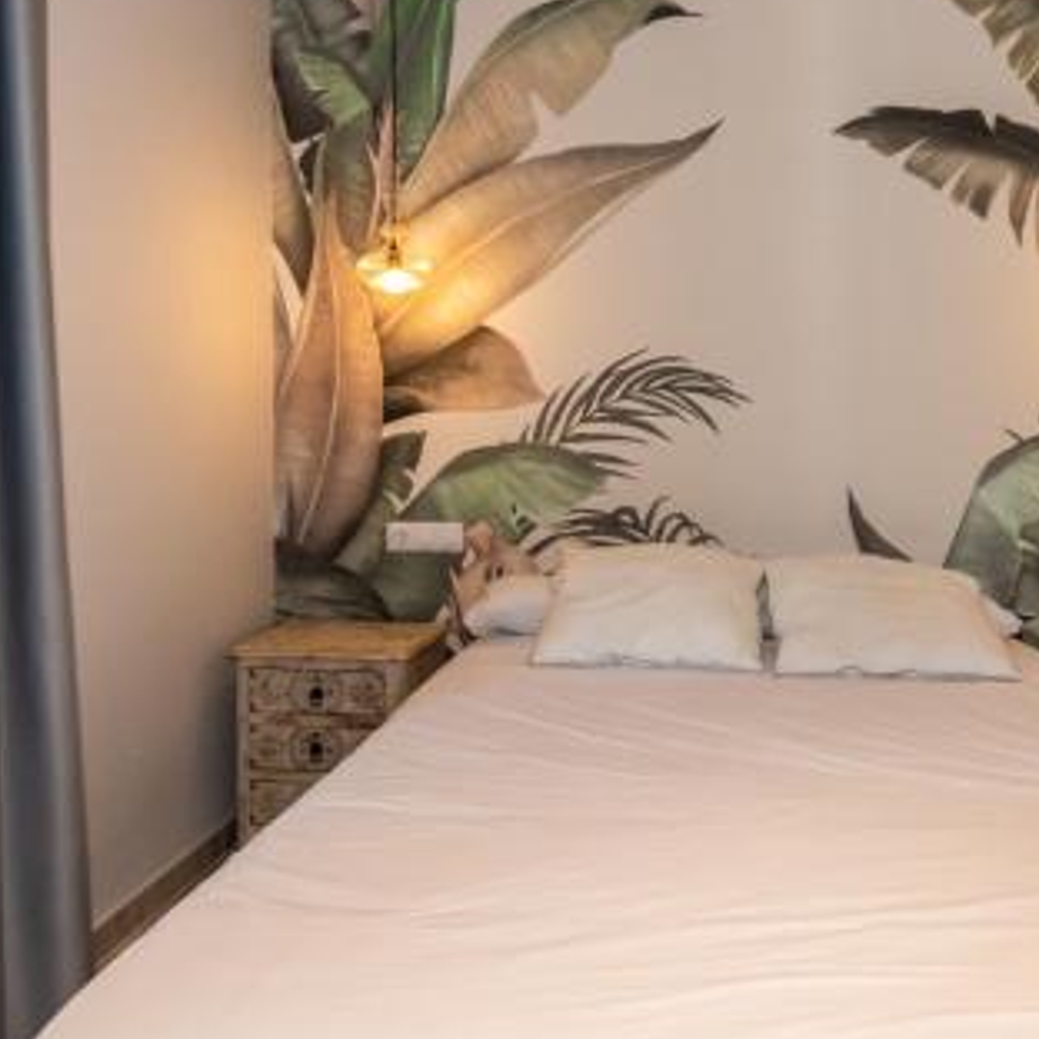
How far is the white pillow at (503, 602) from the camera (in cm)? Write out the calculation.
Edges: (466, 609), (547, 609)
Real size: about 20.3 cm
Size in pixels = 547 - 466 = 81 px
Focal length: about 1220 px
Distance = focal length * real size / size in pixels = 1220 * 20.3 / 81 = 305.8 cm
